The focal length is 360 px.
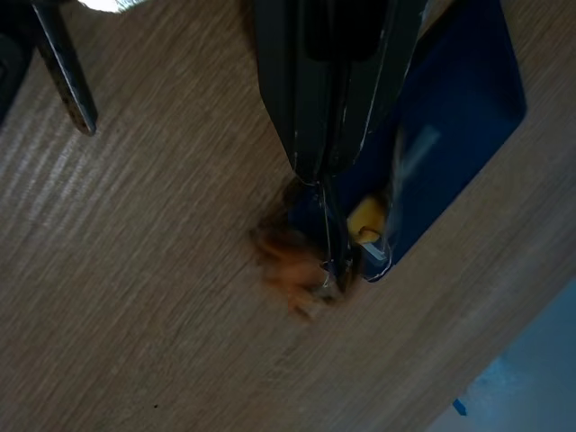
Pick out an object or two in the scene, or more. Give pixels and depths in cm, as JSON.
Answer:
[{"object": "small brown fuzzy charm", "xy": [286, 257], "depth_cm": 13.3}]

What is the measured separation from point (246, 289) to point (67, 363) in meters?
0.063

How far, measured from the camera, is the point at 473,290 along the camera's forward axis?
0.225m

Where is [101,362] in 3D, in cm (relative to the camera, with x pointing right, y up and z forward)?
(-6.5, -4.9, 12.2)

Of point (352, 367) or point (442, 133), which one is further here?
point (352, 367)

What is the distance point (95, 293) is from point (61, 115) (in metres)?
0.054

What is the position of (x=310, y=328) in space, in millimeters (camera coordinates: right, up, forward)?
(9, -50, 165)

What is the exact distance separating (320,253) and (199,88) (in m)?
0.074

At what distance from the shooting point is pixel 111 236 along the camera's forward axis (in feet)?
0.338

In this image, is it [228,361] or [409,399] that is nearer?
[228,361]

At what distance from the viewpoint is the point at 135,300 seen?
117 mm

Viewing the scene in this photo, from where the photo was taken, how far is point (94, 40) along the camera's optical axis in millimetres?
79

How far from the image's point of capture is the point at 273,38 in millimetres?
64

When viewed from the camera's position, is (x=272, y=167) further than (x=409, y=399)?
No

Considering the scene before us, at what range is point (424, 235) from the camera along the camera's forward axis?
169 millimetres

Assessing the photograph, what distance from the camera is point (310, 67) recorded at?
0.211ft

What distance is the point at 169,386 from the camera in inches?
5.62

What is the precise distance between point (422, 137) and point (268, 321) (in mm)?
95
